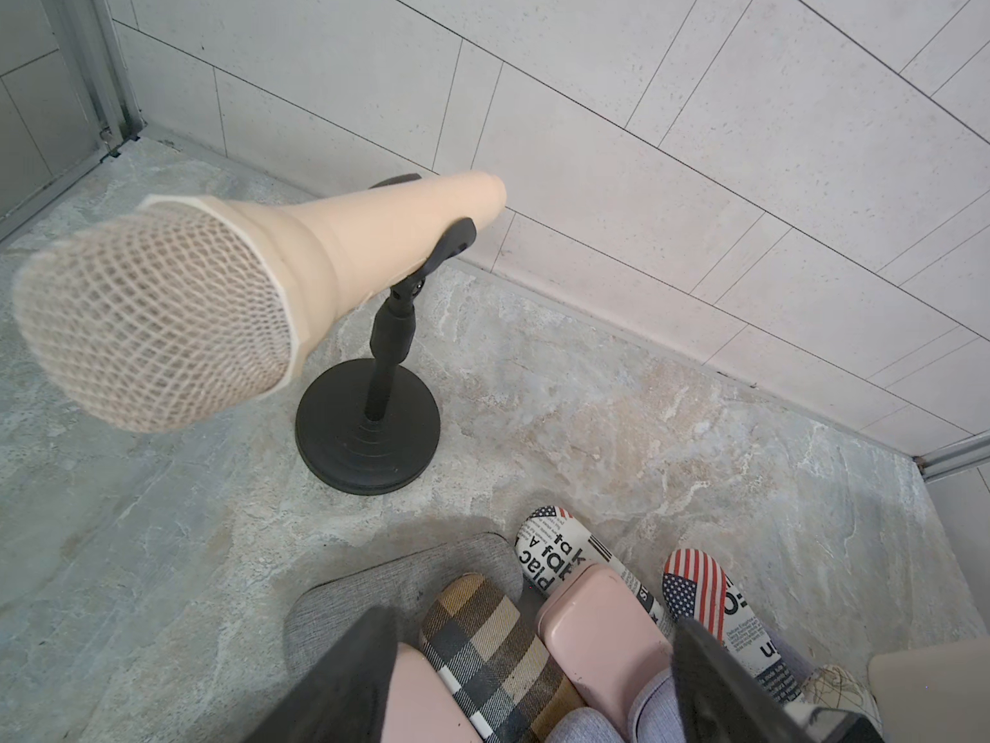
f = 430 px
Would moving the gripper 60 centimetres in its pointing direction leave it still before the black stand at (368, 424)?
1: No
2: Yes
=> 1
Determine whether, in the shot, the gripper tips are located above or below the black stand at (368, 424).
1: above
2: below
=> 2
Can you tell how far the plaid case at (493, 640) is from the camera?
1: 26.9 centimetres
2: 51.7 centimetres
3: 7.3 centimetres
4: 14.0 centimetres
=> 1
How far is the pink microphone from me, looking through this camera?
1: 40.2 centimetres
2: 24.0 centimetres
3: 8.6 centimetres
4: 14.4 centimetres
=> 3
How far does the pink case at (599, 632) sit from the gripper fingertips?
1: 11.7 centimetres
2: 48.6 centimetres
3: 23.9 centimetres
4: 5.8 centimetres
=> 3
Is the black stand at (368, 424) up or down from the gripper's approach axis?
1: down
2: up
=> 1
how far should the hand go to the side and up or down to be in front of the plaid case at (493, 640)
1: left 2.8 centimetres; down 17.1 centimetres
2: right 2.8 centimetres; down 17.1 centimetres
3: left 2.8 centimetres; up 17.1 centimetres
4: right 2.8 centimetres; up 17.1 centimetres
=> 1
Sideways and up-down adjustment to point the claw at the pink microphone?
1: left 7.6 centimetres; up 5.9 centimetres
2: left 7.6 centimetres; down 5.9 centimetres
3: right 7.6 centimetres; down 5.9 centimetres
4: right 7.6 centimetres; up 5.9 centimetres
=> 1
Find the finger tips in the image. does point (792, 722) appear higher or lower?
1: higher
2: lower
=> 2
